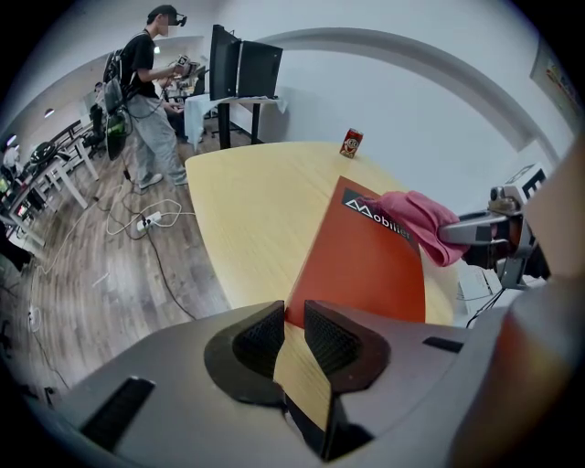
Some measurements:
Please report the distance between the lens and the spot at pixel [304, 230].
Approx. 19.7 centimetres
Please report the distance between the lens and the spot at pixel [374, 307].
Approx. 11.7 centimetres
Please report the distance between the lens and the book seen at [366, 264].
Approx. 14.3 centimetres
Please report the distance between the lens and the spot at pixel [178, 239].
Approx. 84.9 centimetres
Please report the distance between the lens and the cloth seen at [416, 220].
Approx. 15.6 centimetres
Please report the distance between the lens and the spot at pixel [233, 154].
Approx. 28.6 centimetres
